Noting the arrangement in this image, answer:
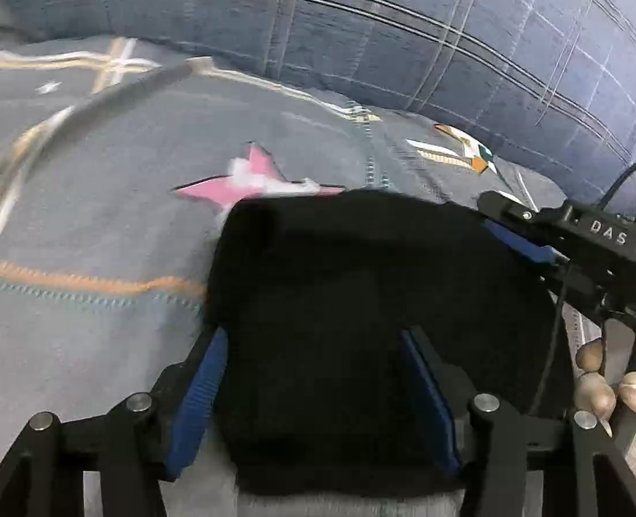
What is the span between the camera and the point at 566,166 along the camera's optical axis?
40.4 centimetres

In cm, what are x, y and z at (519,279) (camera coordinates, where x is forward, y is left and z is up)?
(16.6, -10.6, -1.2)

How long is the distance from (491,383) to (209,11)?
31.5cm

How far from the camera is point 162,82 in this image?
21.3 centimetres

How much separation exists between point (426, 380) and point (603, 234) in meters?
0.125

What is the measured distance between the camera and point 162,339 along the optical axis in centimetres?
13.9

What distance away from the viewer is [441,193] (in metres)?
0.265

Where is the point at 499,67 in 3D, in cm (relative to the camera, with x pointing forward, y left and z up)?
(29.3, -18.9, 19.3)

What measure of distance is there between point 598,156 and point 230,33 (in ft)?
1.696

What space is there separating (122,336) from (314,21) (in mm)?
269

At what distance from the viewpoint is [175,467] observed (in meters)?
0.064

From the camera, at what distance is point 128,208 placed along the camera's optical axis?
16.1 centimetres

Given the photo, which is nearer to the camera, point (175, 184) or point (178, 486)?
point (178, 486)

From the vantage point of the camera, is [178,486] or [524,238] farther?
[524,238]

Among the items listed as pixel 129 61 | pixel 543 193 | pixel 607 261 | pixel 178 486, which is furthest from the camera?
pixel 543 193

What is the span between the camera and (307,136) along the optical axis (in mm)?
242

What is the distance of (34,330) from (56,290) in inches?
0.84

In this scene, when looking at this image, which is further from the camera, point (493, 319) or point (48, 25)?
point (48, 25)

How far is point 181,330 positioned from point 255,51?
24.2 centimetres

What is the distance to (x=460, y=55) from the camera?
28.3 centimetres

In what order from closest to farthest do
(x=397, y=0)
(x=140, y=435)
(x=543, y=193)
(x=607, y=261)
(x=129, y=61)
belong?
1. (x=140, y=435)
2. (x=607, y=261)
3. (x=129, y=61)
4. (x=397, y=0)
5. (x=543, y=193)

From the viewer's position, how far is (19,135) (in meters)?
0.151

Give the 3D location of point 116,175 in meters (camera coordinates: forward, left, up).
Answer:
(0.167, 0.109, 0.044)
